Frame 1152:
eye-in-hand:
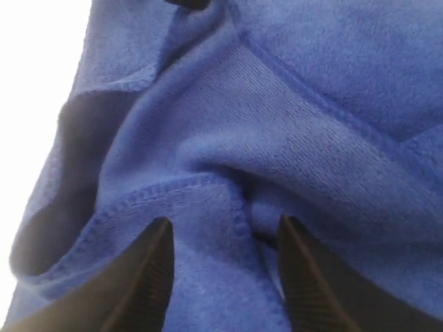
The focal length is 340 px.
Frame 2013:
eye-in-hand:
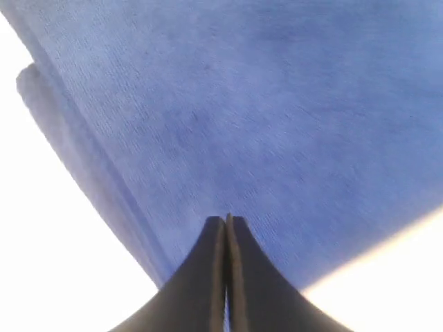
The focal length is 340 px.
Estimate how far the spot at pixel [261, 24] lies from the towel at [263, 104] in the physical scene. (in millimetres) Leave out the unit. 36
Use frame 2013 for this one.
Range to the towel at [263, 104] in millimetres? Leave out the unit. 157
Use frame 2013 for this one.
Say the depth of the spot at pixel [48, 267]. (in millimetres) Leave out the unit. 170
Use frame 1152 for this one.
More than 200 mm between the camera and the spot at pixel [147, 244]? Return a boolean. false
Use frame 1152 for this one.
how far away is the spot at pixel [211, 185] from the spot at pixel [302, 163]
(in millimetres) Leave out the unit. 41
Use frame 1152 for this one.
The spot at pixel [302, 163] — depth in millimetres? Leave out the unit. 122
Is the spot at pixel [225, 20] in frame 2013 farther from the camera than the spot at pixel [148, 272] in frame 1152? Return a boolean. true
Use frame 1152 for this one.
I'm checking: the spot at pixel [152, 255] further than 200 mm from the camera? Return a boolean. false
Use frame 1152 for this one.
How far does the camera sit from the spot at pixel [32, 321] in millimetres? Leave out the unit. 62
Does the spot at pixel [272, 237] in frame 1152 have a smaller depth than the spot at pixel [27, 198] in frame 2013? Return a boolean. true
